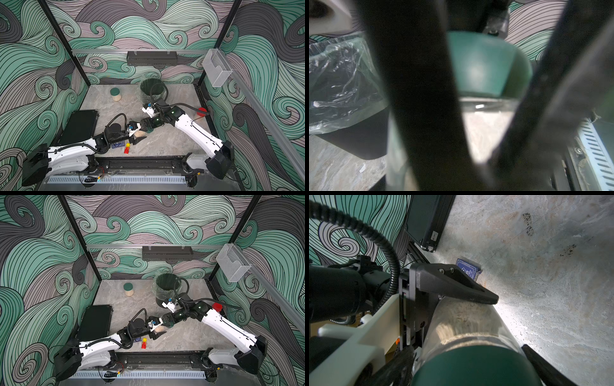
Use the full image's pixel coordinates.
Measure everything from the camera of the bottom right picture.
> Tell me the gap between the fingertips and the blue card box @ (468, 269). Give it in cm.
26.8 cm.
